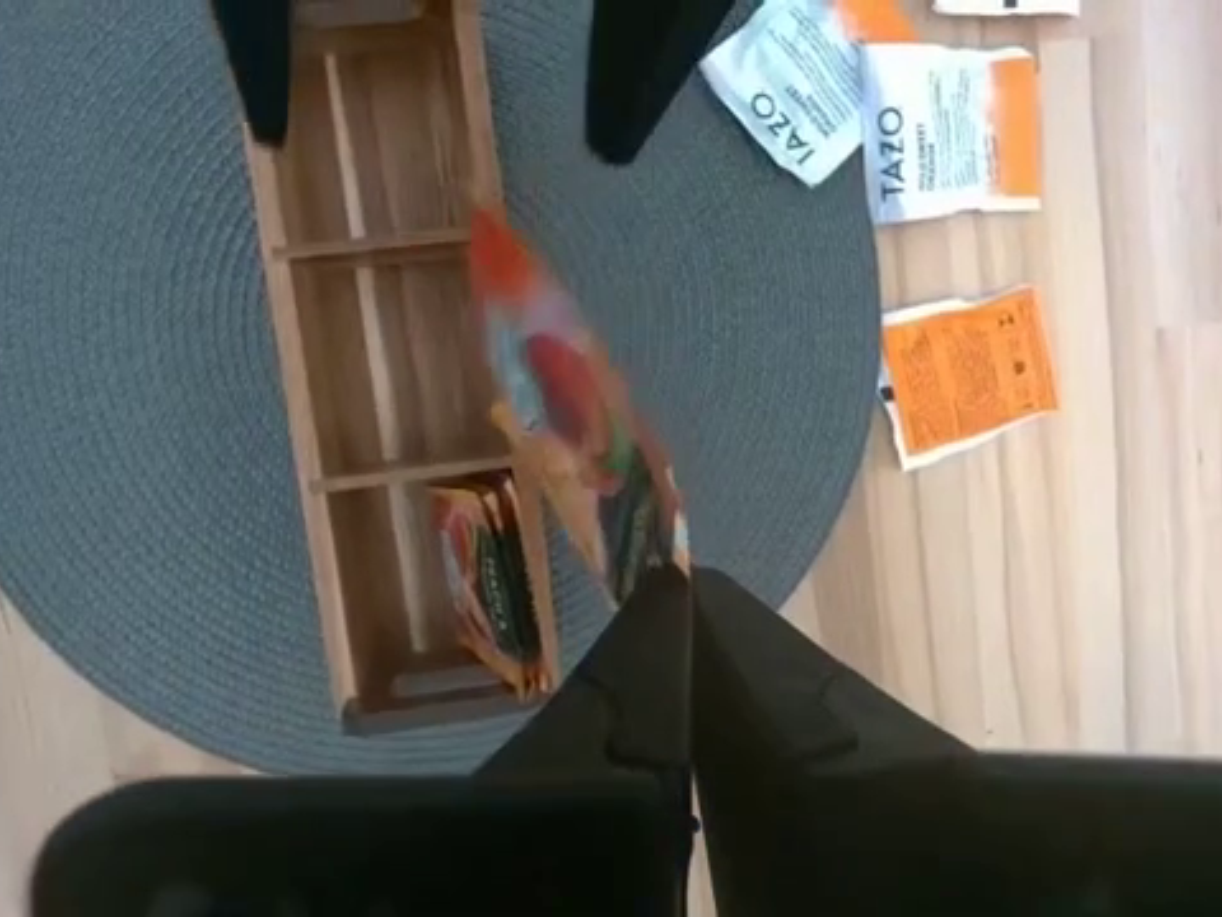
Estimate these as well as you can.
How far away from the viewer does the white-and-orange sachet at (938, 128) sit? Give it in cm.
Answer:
32.5 cm
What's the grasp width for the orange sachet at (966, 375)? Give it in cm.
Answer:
7.4 cm
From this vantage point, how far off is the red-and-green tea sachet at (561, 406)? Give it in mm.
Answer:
130 mm
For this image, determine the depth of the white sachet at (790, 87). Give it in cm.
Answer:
31.9 cm
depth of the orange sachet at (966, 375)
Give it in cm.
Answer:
34.3 cm
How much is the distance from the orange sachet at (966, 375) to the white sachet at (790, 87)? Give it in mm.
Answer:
137 mm
